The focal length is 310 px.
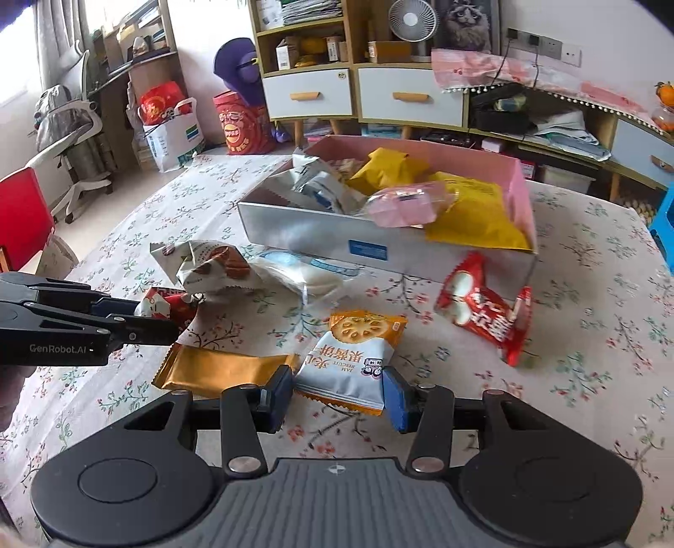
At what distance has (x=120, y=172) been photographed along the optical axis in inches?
69.32

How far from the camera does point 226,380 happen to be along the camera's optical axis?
17.1 centimetres

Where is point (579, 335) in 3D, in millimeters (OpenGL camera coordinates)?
(183, -28, -184)

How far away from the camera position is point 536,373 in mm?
171

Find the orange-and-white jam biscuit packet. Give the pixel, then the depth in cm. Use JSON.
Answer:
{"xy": [352, 363], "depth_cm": 14.4}

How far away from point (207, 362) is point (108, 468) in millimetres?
153

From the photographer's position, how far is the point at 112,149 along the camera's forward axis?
1.644m

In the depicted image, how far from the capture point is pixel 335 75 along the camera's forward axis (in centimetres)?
90.3

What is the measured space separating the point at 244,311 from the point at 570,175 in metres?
1.172

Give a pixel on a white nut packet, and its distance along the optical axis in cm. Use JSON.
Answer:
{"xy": [207, 264], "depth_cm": 21.5}

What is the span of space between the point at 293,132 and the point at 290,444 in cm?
133.4

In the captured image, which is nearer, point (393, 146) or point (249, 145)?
point (393, 146)

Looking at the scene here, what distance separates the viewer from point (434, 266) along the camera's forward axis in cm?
22.4

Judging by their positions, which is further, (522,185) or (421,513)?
(522,185)

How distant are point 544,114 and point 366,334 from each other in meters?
1.116

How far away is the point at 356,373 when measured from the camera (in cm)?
13.9

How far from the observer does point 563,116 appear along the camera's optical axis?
71.5 centimetres

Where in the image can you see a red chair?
[21,215]

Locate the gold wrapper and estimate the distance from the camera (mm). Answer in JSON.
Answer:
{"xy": [223, 371], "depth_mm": 176}

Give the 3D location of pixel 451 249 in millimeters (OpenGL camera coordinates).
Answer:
(79, 34, -207)

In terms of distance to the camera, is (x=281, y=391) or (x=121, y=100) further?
(x=121, y=100)
